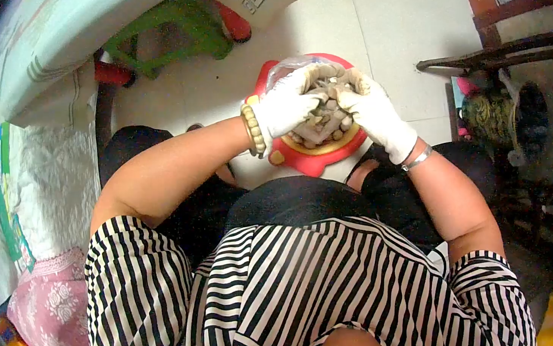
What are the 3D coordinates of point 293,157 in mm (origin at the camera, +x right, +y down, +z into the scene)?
(48, -43, 653)

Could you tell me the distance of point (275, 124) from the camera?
0.291 meters

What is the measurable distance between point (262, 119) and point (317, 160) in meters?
0.385

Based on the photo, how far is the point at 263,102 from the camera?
0.293m

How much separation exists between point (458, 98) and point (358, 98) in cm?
60.5

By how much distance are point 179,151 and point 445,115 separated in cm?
85.8

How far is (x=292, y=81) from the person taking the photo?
291mm

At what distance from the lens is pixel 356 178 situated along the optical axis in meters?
0.637

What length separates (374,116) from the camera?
29.7 centimetres

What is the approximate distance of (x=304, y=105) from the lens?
0.296m

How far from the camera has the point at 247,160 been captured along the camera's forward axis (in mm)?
700

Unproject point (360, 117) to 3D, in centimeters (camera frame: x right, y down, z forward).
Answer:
(11.5, -7.8, 30.3)

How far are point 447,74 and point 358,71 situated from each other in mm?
604

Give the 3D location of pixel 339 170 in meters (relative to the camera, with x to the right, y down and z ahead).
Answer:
(0.188, -0.008, 0.675)

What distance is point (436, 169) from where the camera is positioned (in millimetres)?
270

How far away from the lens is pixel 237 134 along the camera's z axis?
283mm
